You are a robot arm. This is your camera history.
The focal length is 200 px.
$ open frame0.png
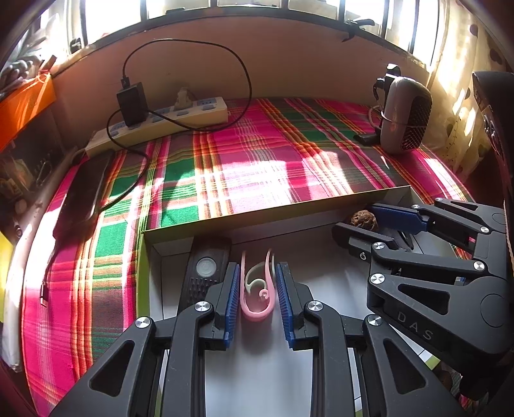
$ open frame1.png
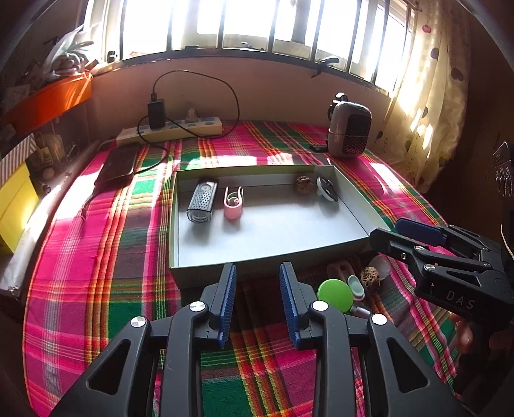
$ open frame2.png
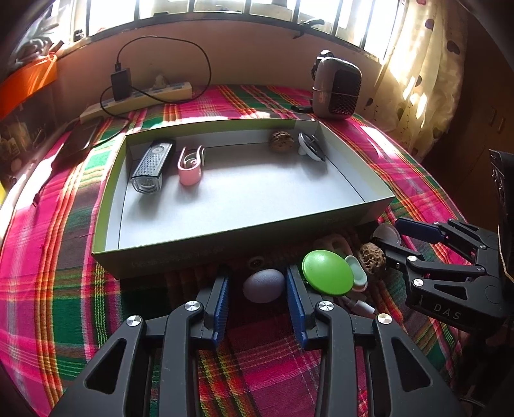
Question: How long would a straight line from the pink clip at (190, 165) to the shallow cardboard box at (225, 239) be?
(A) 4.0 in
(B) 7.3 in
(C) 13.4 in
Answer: (A) 4.0 in

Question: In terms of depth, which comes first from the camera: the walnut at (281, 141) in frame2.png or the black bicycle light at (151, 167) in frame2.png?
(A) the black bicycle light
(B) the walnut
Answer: (A) the black bicycle light

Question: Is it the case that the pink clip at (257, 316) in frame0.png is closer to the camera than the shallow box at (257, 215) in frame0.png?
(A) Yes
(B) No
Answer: (A) Yes

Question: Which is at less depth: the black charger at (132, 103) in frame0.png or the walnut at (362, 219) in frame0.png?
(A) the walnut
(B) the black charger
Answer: (A) the walnut

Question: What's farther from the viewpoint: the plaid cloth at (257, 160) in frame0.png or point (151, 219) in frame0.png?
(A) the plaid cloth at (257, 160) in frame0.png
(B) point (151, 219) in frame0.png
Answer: (A) the plaid cloth at (257, 160) in frame0.png

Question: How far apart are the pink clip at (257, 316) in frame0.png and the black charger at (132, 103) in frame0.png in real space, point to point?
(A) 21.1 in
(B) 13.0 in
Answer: (B) 13.0 in

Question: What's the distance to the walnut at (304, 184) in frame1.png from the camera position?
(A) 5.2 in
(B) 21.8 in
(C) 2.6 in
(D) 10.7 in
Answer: (D) 10.7 in

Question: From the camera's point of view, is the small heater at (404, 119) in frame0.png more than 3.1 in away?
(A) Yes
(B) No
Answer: (A) Yes

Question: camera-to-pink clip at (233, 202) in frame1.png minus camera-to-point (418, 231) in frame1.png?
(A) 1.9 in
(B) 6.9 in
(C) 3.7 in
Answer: (C) 3.7 in

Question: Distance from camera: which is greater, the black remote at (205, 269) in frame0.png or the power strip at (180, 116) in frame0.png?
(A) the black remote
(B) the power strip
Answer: (B) the power strip

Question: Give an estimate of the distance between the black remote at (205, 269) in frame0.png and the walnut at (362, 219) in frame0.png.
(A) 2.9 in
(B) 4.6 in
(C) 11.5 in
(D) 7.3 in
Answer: (B) 4.6 in

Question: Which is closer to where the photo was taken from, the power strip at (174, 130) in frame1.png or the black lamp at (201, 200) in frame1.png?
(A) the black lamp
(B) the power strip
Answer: (A) the black lamp

